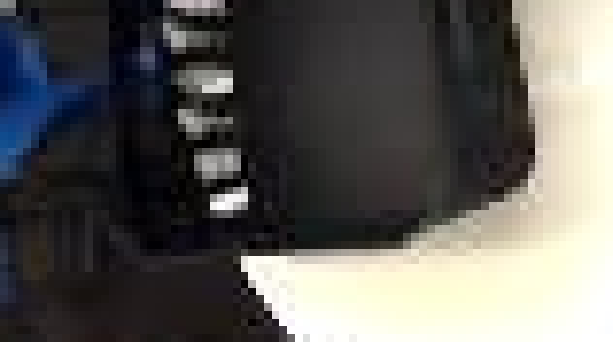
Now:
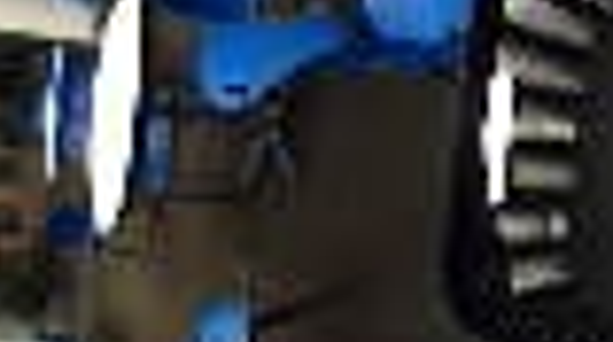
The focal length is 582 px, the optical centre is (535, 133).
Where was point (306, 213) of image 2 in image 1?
[150, 286]
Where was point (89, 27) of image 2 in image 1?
out of view
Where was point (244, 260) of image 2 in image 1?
out of view
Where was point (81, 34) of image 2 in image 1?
out of view
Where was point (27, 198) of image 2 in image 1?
out of view
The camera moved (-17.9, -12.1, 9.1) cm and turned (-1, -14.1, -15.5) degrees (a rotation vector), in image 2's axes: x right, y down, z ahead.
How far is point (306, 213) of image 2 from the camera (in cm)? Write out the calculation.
Same point in image 1: (150, 286)
Lens distortion: too large to triangulate
Depth by eye ≈ 235.8 cm
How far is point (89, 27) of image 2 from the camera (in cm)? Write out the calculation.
Same point in image 1: out of view, so can't triangulate
Depth by eye ≈ 478.9 cm
